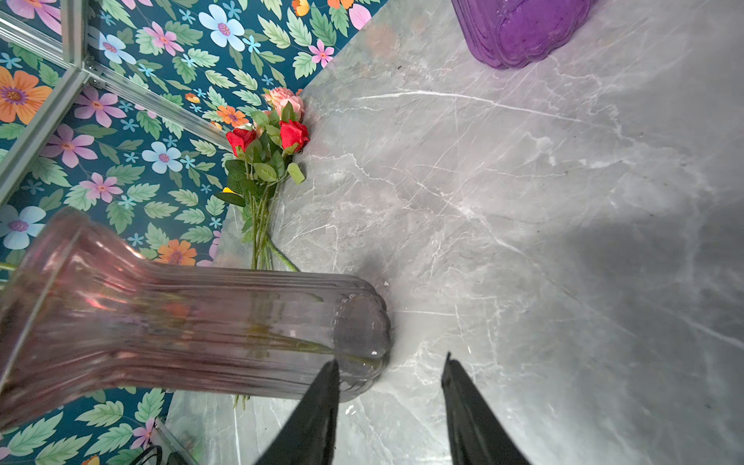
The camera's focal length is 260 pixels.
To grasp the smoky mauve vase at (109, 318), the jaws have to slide left.
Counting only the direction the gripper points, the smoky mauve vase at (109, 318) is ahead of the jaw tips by 2.6 cm.
